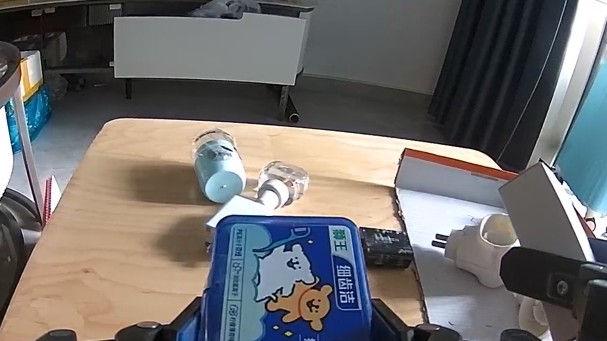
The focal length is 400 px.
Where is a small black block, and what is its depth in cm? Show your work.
Pixel: (385, 247)
Edges: (384, 267), (386, 229)
Size in pixels = √((386 − 384)² + (267 − 229)²) = 38 px
Real size ≈ 3.4 cm
Distance from the camera = focal length × real size / size in pixels = 400 × 3.4 / 38 = 35.8 cm
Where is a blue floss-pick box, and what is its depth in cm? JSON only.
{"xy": [292, 311], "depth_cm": 12.7}
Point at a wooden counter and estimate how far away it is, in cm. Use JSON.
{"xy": [89, 279], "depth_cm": 27.7}
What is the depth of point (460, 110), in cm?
143.5
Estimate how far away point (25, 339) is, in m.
0.222
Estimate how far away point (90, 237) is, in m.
0.312
